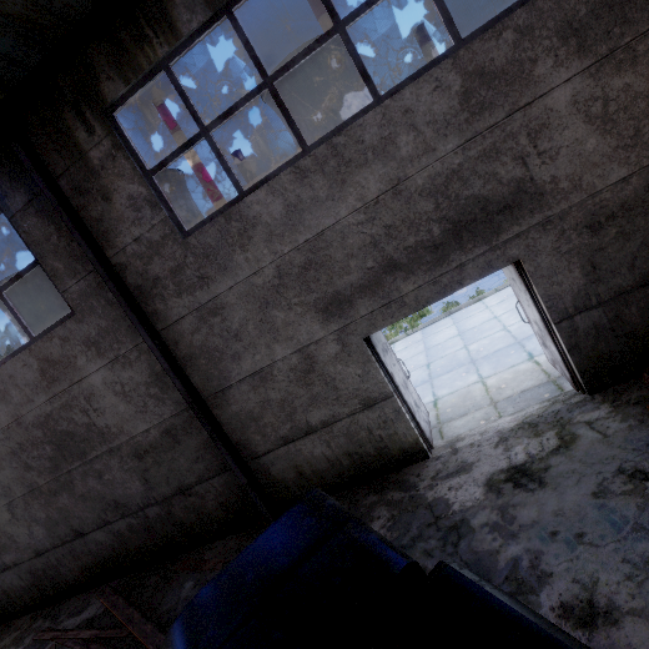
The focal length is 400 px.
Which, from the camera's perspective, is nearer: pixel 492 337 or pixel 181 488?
pixel 181 488

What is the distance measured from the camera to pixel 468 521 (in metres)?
4.75

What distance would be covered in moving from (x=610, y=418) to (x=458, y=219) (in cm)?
315

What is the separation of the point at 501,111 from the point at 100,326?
21.9ft

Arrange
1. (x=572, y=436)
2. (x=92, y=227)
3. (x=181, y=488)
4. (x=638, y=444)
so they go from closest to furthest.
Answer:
(x=638, y=444)
(x=572, y=436)
(x=92, y=227)
(x=181, y=488)

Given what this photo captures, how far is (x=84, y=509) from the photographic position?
7917 mm

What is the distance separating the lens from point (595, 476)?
4.36 metres

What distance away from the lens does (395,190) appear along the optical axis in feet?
17.3

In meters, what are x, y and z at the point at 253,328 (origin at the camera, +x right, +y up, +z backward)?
(-1.09, -0.06, -6.19)

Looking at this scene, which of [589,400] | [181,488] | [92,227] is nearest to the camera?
[589,400]

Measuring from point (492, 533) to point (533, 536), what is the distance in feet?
1.45

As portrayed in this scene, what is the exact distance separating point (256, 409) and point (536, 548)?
167 inches

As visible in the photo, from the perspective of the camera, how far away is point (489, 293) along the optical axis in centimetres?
1213

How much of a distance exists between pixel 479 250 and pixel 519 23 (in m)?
2.58

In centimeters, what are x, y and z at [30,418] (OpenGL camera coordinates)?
(-550, -176, -751)

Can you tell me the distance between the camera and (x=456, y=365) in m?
9.06

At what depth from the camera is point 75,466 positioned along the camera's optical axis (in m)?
7.64

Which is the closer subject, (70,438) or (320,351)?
(320,351)

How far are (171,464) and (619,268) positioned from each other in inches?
298

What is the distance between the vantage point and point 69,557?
837 cm

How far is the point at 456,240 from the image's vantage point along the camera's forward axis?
5.31 meters

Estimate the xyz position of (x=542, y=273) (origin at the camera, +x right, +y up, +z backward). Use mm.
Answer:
(2865, 667, -5237)

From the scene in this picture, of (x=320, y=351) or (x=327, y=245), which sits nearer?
(x=327, y=245)
